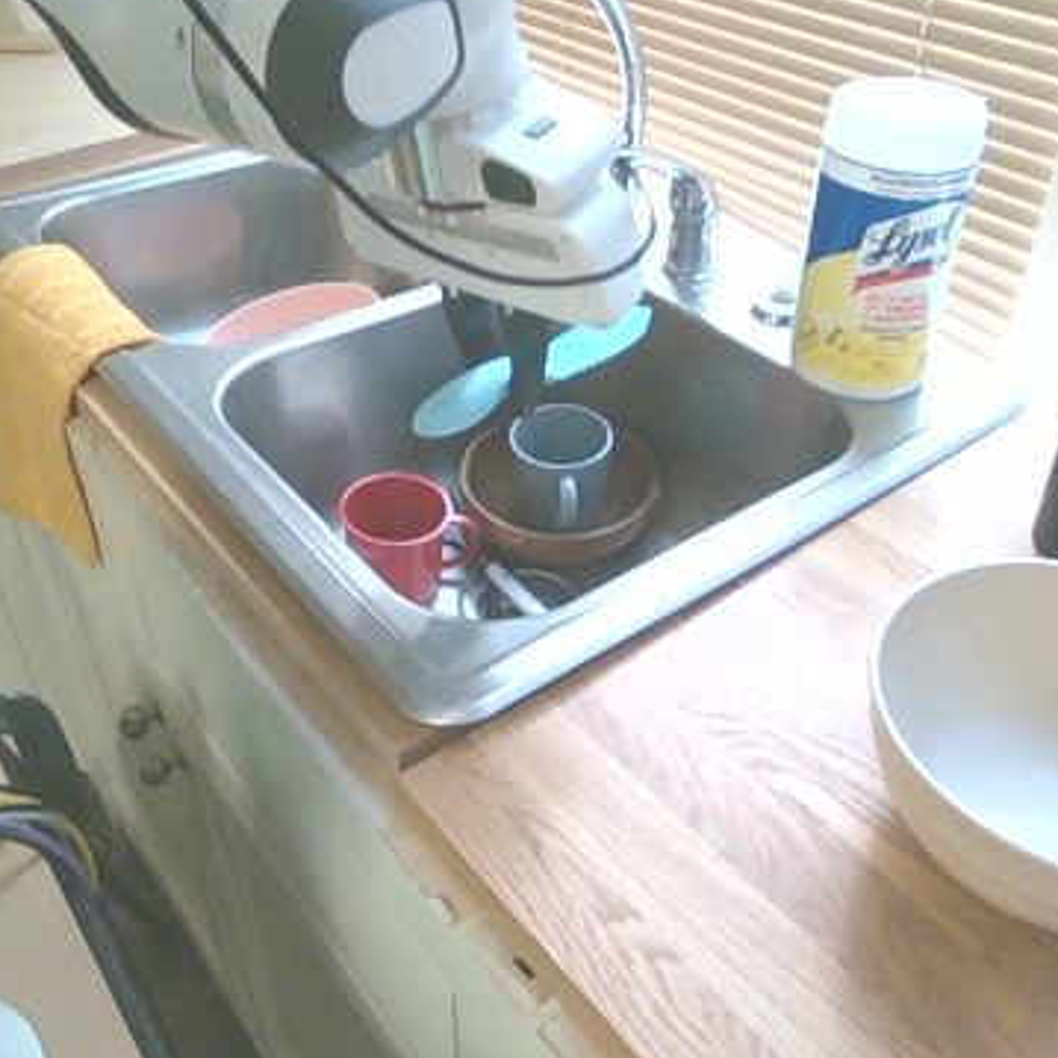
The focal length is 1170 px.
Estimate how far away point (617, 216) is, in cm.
60.2
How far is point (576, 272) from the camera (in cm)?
60.5
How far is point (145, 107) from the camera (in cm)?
54.0
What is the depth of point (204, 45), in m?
0.493
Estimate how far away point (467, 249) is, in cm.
65.4
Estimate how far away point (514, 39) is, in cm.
58.0
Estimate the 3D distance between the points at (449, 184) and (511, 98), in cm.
5.2
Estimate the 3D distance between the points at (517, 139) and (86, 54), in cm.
20.5
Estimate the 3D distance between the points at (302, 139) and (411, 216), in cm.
18.1
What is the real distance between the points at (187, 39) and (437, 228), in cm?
19.3
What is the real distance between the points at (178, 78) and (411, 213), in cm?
18.3
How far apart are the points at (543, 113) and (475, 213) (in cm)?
6.4
